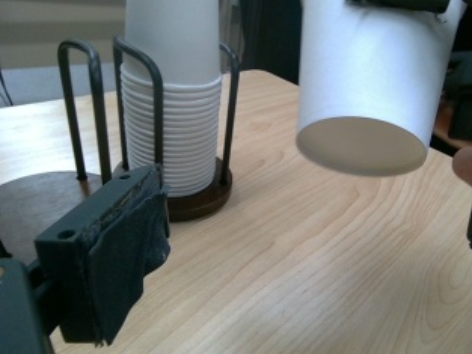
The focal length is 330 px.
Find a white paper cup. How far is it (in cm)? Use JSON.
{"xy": [377, 48], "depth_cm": 11.4}
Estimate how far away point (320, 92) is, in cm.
12.1
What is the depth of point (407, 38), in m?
0.114
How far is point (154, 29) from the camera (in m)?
0.211
